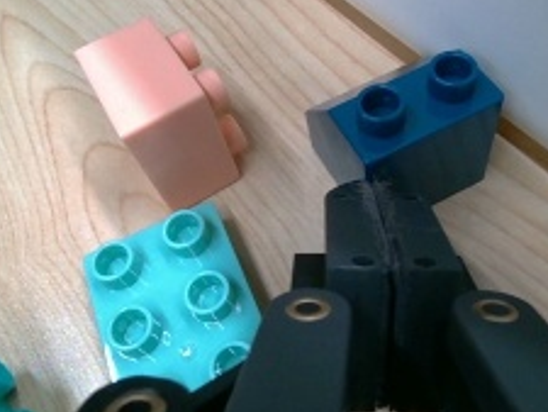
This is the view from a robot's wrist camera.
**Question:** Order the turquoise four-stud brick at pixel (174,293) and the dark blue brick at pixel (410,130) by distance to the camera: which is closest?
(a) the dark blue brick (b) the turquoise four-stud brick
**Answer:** a

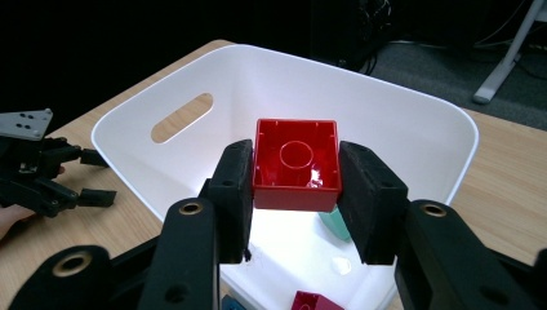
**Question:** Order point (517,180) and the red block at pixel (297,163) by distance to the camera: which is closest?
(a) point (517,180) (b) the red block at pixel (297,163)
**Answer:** b

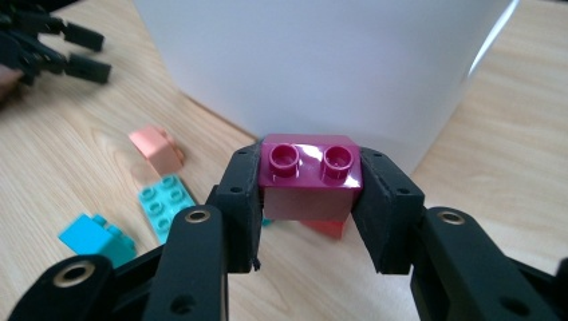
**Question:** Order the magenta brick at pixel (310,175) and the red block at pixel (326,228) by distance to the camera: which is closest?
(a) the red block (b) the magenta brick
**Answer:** b

